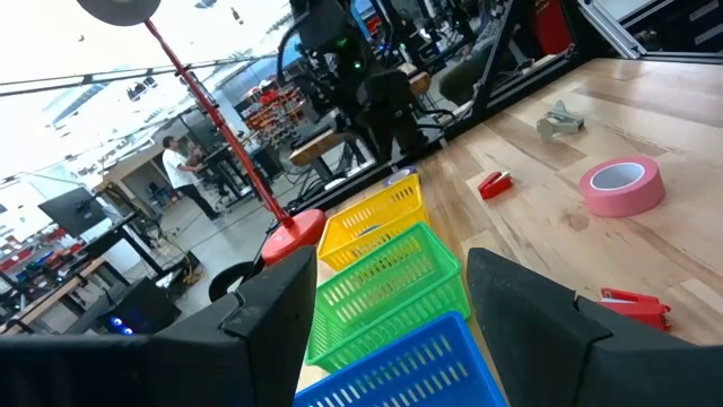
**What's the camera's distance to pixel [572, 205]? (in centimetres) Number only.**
37.0

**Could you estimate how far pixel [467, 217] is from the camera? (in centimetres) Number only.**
45.7

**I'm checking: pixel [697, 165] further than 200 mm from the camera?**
Yes

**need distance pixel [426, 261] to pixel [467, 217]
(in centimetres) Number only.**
9.0

